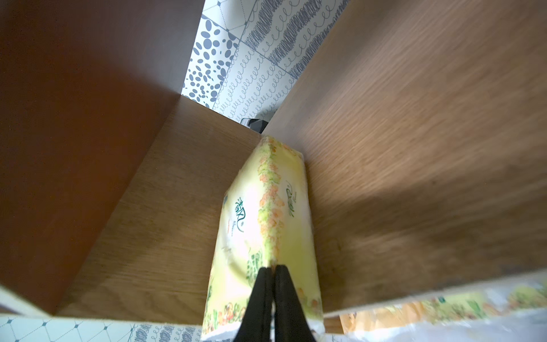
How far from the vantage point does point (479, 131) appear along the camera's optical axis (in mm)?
78

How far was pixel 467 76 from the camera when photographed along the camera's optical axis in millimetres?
88

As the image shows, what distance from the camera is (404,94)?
0.114m

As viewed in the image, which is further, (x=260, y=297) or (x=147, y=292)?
(x=147, y=292)

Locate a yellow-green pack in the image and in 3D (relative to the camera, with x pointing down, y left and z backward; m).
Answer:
(265, 213), at (0.025, 0.003, -0.111)

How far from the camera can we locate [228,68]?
46.6 cm

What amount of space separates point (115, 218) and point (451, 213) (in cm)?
22.6

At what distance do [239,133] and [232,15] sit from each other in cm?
22.6

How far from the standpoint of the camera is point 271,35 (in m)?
0.386

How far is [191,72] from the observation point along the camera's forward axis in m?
0.493

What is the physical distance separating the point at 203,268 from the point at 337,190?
140mm

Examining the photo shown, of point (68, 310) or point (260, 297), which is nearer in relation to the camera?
point (260, 297)

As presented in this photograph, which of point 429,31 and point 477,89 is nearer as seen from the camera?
point 477,89

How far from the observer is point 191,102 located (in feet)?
0.980

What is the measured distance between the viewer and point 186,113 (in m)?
0.279

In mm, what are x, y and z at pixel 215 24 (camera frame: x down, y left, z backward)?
(-269, 111, -385)

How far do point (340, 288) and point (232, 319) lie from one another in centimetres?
6.1

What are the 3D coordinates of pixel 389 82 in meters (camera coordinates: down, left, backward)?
(-0.053, -0.079, -0.128)
